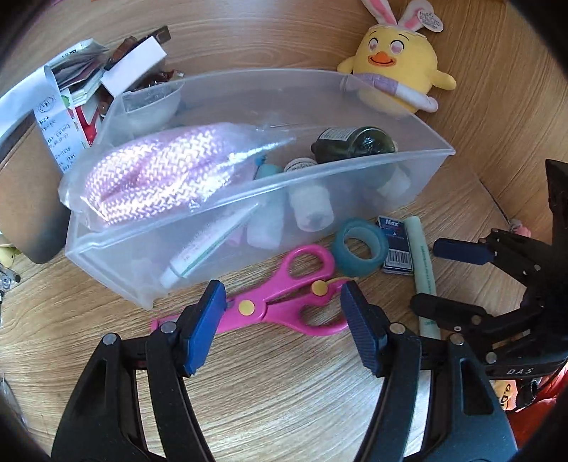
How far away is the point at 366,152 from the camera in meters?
0.12

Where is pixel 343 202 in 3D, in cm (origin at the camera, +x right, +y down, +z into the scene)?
(3.5, -1.6, 12.4)

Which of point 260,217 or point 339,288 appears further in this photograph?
point 339,288

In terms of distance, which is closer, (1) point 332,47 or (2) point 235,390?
(2) point 235,390

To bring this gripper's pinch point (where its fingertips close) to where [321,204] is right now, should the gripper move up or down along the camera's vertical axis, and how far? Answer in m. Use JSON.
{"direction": "up", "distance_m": 0.048}

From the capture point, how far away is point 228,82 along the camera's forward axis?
165mm

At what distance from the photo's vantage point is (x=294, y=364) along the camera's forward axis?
108 mm

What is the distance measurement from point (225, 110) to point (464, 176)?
0.37 m

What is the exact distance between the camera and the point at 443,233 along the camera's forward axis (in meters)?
0.18

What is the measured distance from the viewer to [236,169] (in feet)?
0.21

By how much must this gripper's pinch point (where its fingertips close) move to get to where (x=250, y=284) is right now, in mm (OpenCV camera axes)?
(-21, 0, 3)

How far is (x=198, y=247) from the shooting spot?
92 mm

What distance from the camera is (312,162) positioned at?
0.15 metres

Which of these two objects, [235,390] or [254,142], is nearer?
[254,142]

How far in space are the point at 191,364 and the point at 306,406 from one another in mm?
76

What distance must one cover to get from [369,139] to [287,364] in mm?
144

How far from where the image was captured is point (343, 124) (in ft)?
0.83

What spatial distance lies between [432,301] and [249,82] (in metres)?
0.24

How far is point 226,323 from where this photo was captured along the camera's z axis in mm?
112

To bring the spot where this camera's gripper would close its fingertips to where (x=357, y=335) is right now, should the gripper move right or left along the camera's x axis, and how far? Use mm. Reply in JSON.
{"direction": "right", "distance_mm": 32}

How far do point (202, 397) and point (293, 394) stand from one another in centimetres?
5.2

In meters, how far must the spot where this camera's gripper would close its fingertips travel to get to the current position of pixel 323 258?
0.03

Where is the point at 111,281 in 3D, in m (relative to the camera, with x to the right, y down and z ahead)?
(-0.078, 0.023, 0.074)

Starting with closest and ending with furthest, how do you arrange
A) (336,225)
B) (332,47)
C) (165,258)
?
(165,258) < (336,225) < (332,47)

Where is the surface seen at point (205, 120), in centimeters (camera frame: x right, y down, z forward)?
(-8.3, -11.5, 19.8)

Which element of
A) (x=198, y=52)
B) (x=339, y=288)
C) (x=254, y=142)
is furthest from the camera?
(x=198, y=52)

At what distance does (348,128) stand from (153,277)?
0.15 metres
